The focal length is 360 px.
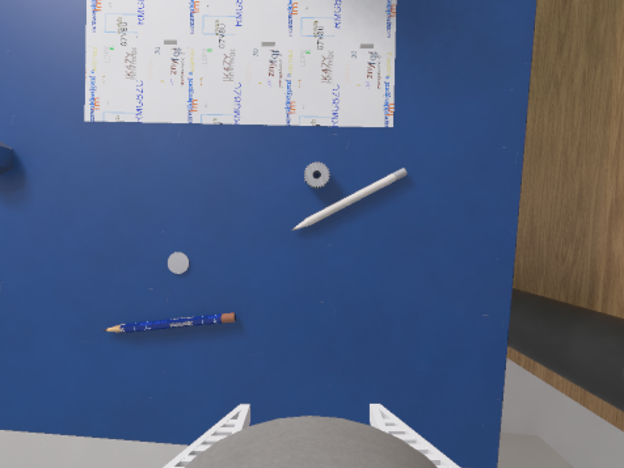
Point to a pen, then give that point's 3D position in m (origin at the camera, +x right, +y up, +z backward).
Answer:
(351, 198), at (0.037, 0.033, -0.338)

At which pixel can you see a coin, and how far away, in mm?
(178, 262), 341 mm

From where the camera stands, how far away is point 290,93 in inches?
13.53

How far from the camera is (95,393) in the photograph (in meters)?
0.343

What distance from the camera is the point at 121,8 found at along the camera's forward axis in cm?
34.1

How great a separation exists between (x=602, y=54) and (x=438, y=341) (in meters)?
0.542

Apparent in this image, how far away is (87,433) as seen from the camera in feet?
1.126

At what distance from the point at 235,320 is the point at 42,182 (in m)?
0.229

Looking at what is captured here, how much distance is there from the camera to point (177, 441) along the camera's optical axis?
34.5 centimetres

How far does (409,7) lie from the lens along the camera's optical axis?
345 mm

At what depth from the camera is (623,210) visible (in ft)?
1.643

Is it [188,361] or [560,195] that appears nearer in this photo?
[188,361]

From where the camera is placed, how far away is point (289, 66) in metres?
0.343

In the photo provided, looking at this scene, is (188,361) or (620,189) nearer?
(188,361)

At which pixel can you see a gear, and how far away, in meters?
[316,169], 0.331 meters

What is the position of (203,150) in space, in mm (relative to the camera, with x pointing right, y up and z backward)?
(-105, 81, -343)

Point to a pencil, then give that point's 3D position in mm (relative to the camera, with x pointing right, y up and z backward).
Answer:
(173, 323), at (-132, -84, -336)

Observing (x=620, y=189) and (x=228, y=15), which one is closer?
(x=228, y=15)

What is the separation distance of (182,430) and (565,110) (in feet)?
2.465

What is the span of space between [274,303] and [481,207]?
0.219 metres

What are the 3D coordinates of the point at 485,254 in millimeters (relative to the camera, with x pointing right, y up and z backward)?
(166, -20, -348)
